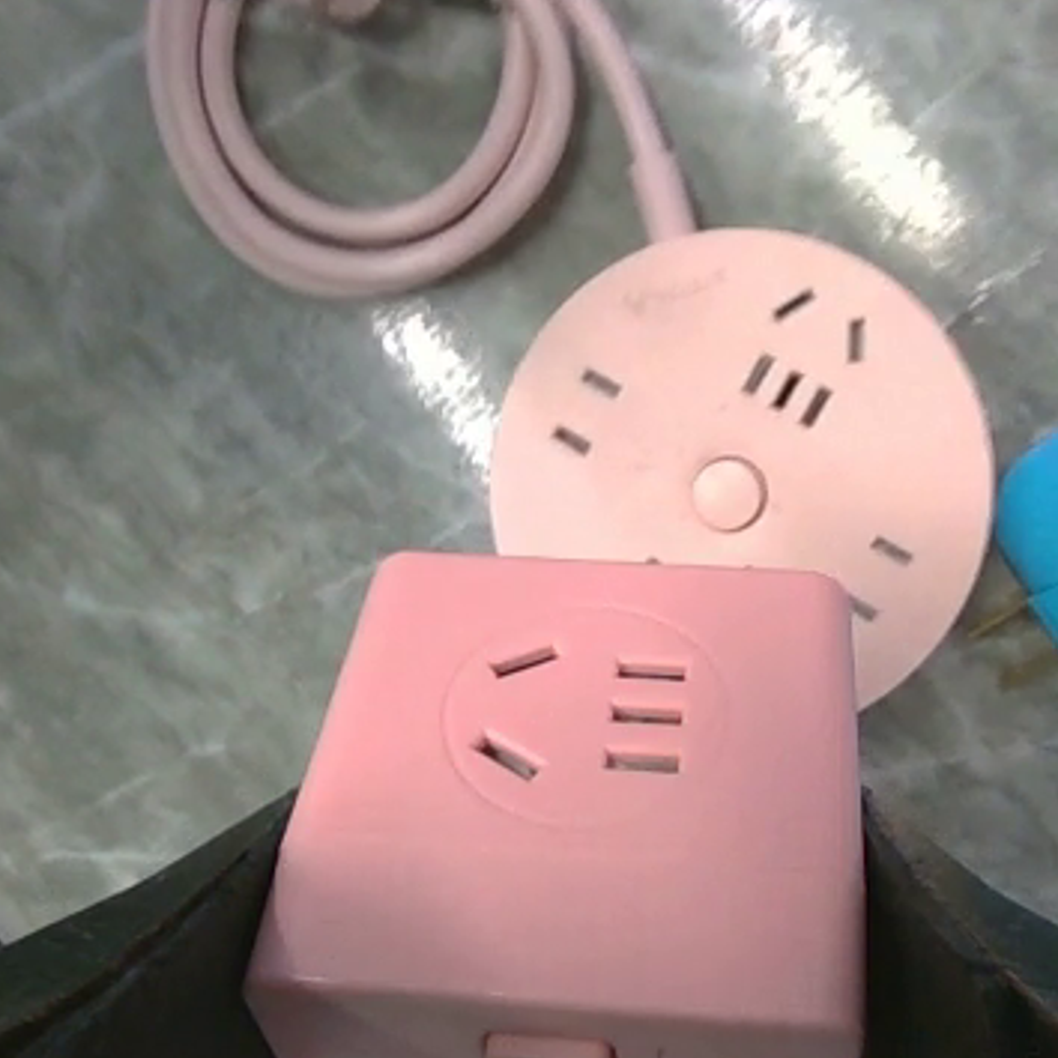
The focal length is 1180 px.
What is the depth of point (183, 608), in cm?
30.1
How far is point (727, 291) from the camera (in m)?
0.224
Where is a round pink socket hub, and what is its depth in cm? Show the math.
Position in the image: (739, 401)
Edges: (535, 343), (987, 535)
Apparent size = √((987 - 535)² + (535 - 343)²) = 491 px
True size ≈ 9.6 cm
Depth = focal length × true size / apparent size = 1180 × 9.6 / 491 = 23.1 cm
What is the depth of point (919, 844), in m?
0.120
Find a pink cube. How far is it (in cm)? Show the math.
Position in the image: (560, 954)
Edges: (275, 873), (863, 902)
Apparent size = √((863 - 275)² + (902 - 873)²) = 589 px
True size ≈ 5.7 cm
Depth = focal length × true size / apparent size = 1180 × 5.7 / 589 = 11.4 cm
